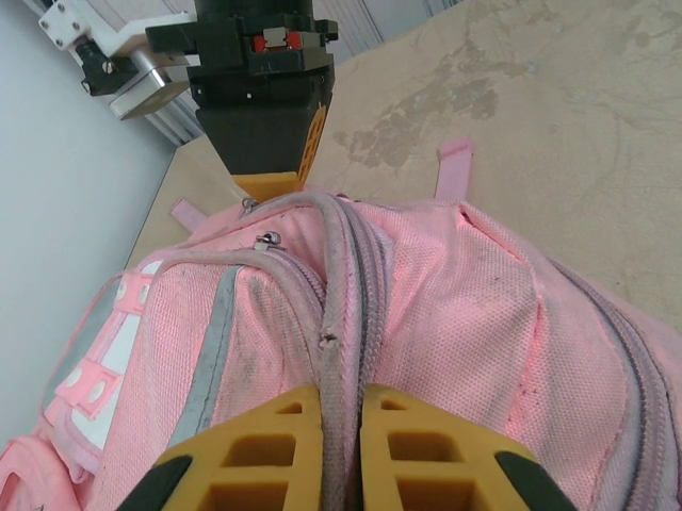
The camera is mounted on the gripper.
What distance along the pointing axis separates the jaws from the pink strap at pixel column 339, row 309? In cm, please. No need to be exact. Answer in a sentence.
The axial distance from the jaws to the pink strap at pixel column 339, row 309 is 1 centimetre.
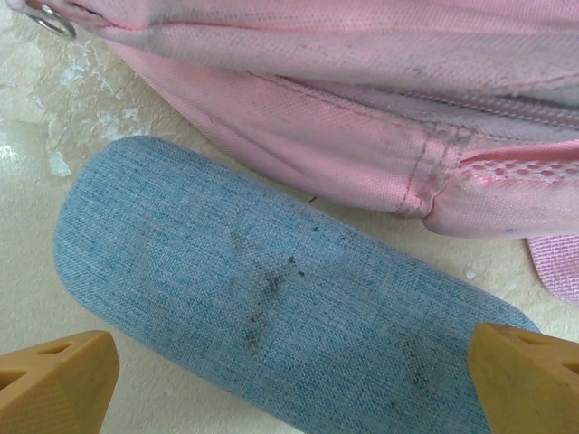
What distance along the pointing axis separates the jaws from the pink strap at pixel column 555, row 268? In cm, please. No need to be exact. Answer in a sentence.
The axial distance from the jaws to the pink strap at pixel column 555, row 268 is 5 centimetres.
